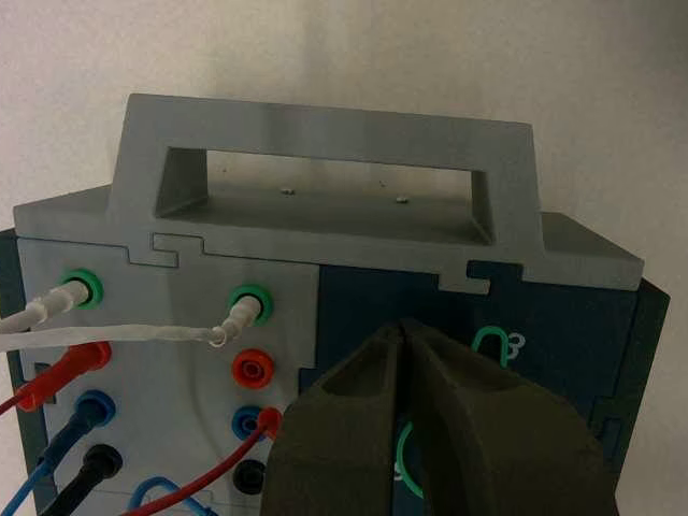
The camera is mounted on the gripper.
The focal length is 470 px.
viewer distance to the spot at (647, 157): 20.6 cm.
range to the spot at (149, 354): 16.2 cm.
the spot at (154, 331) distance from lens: 14.9 cm.
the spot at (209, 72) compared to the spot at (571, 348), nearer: The spot at (571, 348).
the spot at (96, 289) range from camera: 15.4 cm.
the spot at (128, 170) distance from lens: 14.4 cm.
